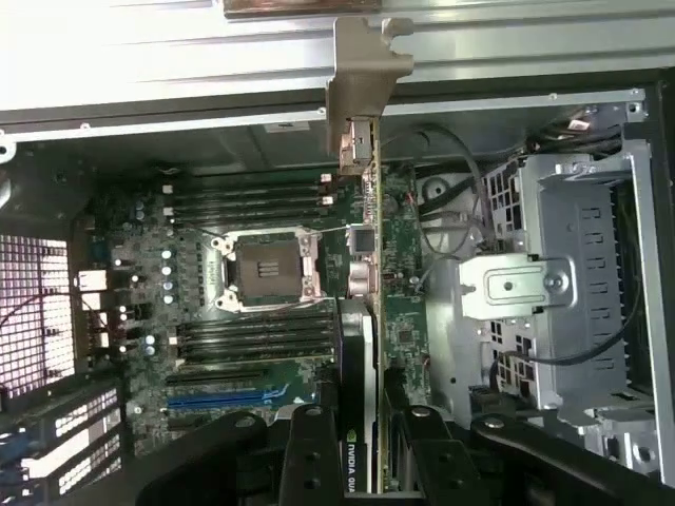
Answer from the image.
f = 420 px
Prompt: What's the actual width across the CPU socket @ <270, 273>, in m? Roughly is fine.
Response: The width across the CPU socket @ <270, 273> works out to 0.08 m.

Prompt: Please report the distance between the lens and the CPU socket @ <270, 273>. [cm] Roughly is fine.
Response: Looking through the camera, the CPU socket @ <270, 273> is about 38 cm away.

